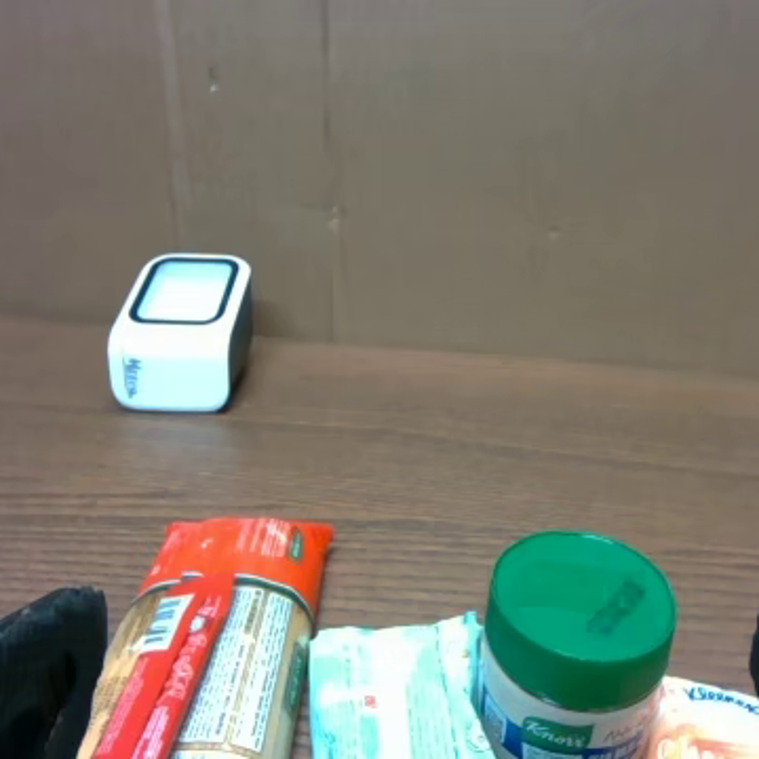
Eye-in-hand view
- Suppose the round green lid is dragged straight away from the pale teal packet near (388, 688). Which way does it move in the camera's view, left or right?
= right
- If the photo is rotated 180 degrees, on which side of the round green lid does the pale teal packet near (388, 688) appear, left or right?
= right
